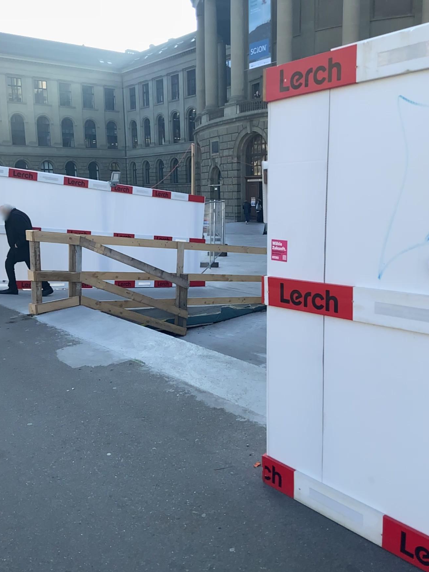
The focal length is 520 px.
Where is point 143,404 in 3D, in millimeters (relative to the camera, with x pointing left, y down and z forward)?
(519, 865, 3811)

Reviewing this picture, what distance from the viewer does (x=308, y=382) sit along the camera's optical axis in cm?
253

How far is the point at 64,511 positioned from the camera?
8.49 ft

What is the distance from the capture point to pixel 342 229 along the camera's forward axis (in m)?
2.28

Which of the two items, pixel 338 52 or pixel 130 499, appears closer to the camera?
pixel 338 52

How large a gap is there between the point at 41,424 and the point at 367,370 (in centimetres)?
229

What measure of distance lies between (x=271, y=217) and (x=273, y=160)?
0.90 ft

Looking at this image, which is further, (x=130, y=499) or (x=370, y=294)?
(x=130, y=499)

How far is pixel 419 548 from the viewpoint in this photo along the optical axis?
215 cm

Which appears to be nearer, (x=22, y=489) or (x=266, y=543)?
(x=266, y=543)

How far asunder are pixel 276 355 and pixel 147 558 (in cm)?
109

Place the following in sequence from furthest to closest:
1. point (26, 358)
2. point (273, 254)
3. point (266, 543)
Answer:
1. point (26, 358)
2. point (273, 254)
3. point (266, 543)

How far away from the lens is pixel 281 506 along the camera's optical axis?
2.60 metres

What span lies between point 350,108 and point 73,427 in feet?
8.52

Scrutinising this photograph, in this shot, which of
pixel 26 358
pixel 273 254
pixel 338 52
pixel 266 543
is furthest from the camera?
pixel 26 358

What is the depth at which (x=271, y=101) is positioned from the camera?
2455 millimetres

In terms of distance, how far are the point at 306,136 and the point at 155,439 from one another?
6.70 feet

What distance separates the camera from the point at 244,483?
279 cm

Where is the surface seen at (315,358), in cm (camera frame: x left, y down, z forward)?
(-47, 34, 247)

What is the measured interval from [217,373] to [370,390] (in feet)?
7.45

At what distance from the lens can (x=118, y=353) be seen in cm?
492

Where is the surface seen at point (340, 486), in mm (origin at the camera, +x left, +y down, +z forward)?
(-582, 925, 2447)

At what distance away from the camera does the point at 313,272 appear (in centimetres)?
242
